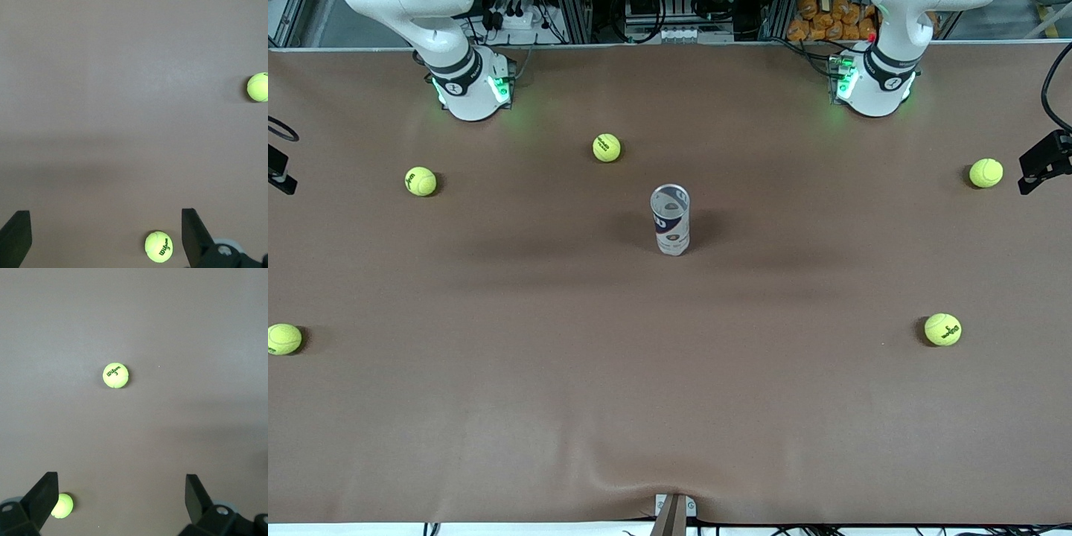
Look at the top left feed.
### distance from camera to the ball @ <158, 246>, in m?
About 0.602 m

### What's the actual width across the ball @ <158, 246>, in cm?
About 6.6 cm

